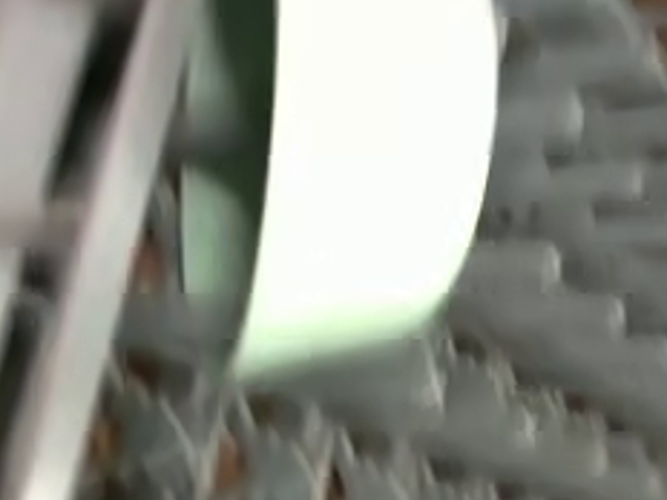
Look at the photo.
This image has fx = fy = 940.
In this photo, of the surface at (570, 429) and the surface at (35, 107), the more distant one is the surface at (570, 429).
The distance from the camera to the surface at (199, 317) is 0.220m.
Between the surface at (386, 274) and the surface at (536, 222), the nearer to the camera turns out to be the surface at (386, 274).
A straight line from the surface at (320, 260) to the surface at (570, 429) would be 0.313m long.
The surface at (320, 260) appears at a camera distance of 0.165m.
The distance between the lens and the surface at (113, 50) is 0.184m.
